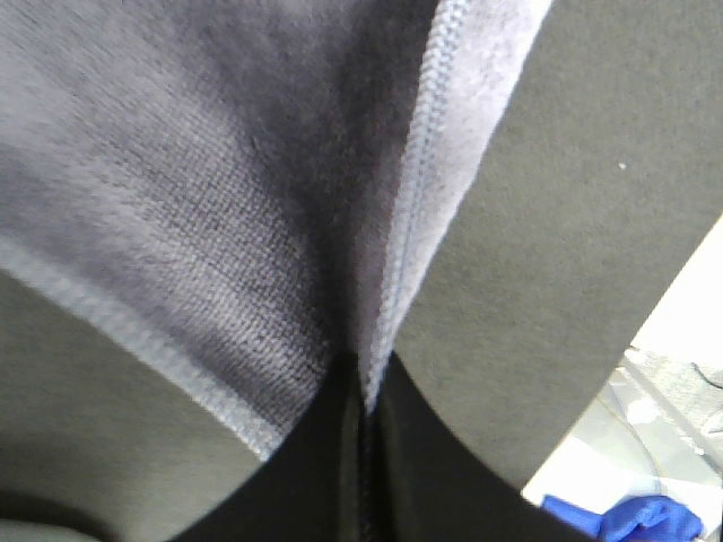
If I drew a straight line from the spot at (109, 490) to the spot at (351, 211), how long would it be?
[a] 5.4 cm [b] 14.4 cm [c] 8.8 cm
b
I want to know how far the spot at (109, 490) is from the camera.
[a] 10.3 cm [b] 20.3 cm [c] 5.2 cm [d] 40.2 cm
b
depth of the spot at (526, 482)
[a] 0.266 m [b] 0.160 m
a
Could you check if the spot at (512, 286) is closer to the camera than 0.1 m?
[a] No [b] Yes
a
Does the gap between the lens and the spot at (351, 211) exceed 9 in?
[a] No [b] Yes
a
